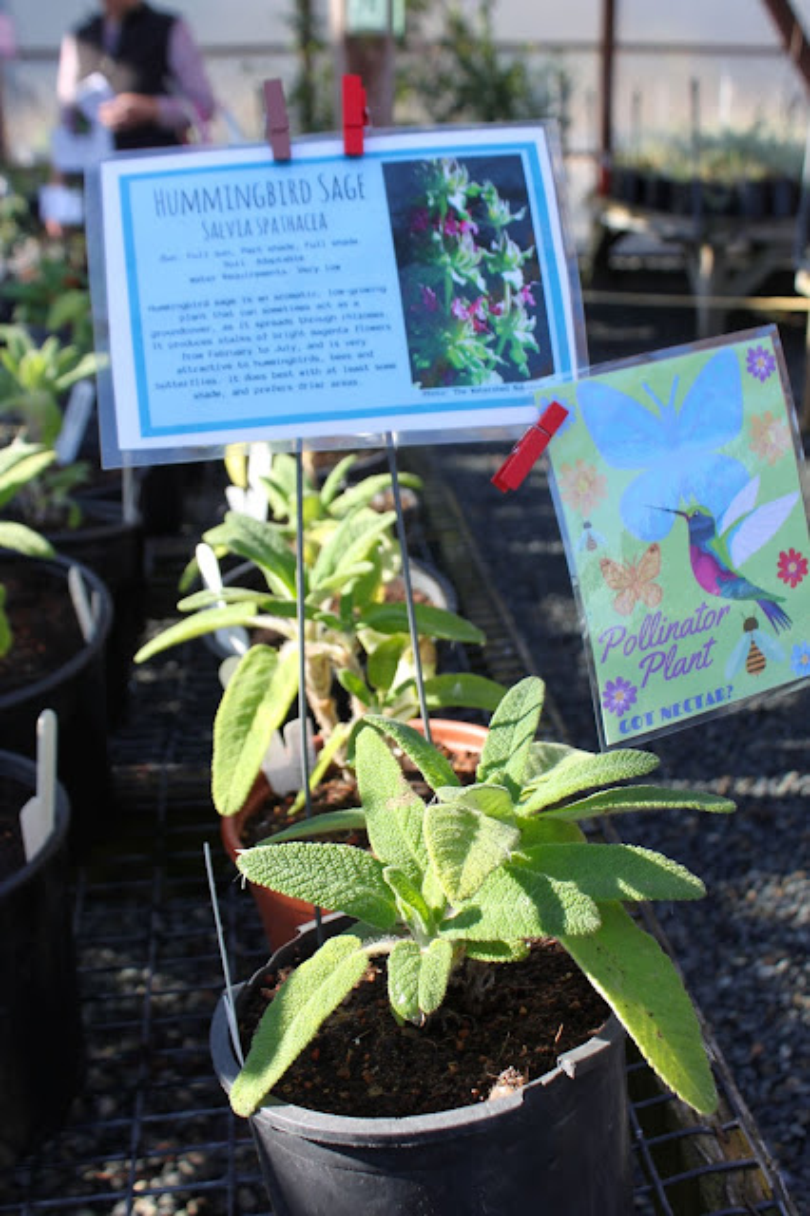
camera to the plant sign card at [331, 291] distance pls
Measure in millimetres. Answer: Estimated at 730 mm.
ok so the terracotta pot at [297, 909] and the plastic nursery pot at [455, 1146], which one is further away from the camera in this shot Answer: The terracotta pot is farther.
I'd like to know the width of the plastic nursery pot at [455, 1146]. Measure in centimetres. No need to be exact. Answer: That'd be about 14 cm.
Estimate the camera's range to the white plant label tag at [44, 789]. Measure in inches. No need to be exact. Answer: Its depth is about 33 in.
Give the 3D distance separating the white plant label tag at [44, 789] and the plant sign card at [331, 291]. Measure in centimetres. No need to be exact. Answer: They're about 26 cm apart.
